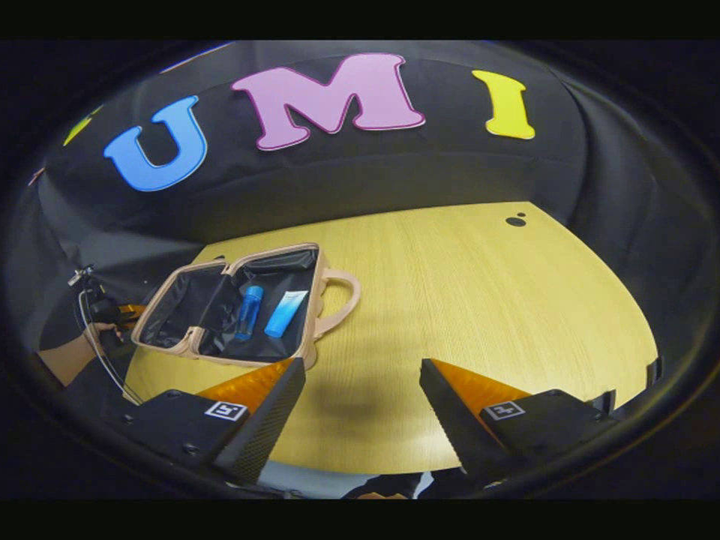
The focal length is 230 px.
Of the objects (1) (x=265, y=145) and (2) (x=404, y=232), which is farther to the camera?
(2) (x=404, y=232)

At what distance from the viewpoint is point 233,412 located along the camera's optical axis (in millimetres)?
60

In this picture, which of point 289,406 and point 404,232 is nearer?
point 289,406

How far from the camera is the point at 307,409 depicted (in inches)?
9.68

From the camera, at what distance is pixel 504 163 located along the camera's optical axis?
43.9 cm

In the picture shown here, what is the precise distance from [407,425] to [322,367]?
15.8 centimetres

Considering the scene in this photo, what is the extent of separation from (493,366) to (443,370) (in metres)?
0.20

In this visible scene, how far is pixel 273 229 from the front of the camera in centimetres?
63.3

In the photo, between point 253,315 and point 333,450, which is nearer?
point 333,450

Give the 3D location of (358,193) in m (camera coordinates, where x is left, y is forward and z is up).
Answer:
(0.004, 0.552, 0.222)

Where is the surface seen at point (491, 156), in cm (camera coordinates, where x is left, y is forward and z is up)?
(-34.1, 42.7, 34.7)

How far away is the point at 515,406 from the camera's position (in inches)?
2.31

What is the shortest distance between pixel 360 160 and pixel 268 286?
37.5cm

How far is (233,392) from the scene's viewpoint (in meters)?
0.08

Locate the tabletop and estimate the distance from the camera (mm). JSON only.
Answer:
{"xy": [475, 300], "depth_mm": 346}

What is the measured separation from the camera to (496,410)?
0.196 feet

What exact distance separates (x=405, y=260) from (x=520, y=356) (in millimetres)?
306

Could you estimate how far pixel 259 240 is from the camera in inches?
24.64
